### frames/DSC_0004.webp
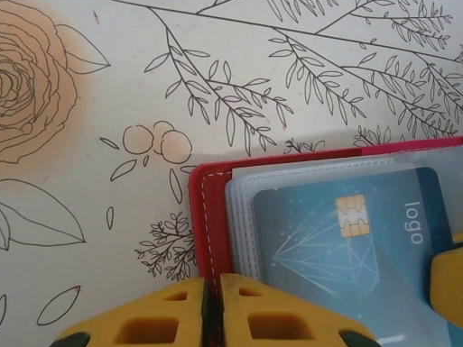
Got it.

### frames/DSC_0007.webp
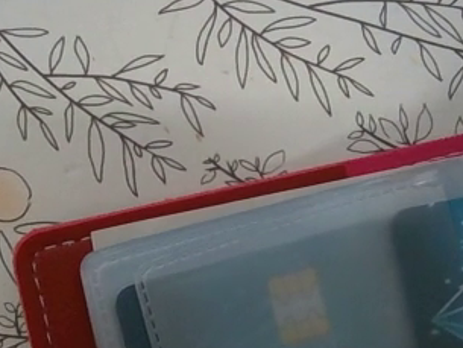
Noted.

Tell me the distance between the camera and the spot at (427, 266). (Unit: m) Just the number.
0.099
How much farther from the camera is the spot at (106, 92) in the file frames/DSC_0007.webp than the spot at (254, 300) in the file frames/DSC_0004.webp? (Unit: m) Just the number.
0.026
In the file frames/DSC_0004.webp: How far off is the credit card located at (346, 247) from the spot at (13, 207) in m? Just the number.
0.087
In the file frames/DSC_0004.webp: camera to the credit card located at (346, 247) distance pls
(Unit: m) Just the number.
0.100
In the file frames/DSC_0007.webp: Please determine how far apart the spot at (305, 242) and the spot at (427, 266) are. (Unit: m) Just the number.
0.020
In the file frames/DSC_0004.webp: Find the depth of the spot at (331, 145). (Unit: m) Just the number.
0.118
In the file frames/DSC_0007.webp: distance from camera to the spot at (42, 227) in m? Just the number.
0.100
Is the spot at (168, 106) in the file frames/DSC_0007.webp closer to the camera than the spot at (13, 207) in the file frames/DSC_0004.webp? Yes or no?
no
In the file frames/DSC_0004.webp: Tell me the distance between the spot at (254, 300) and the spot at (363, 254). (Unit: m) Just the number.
0.041
